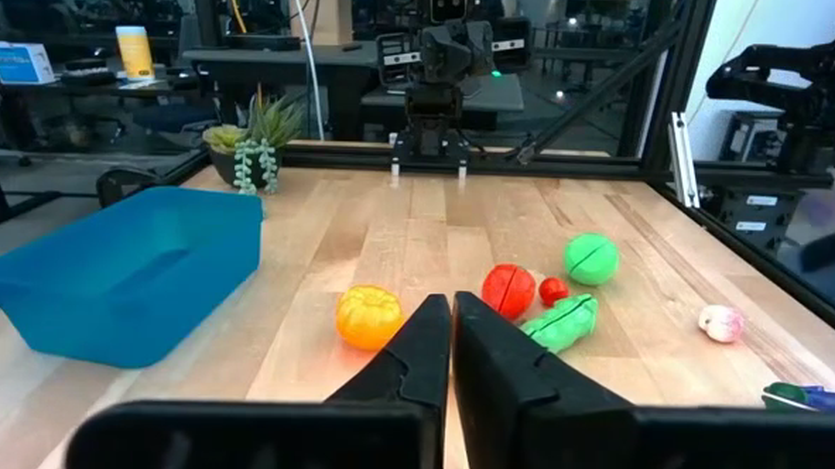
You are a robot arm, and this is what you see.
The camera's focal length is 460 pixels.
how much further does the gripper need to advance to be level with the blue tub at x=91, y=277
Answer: I'd say 255 mm.
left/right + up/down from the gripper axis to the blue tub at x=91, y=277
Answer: It's 283 mm left and 111 mm down in the gripper's frame.
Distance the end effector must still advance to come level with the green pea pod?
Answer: Roughly 201 mm ahead of the tips.
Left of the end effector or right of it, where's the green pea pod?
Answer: right
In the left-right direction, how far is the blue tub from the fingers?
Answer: Best guess: 283 mm left.
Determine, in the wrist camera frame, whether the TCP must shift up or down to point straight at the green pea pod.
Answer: Nudge it down.
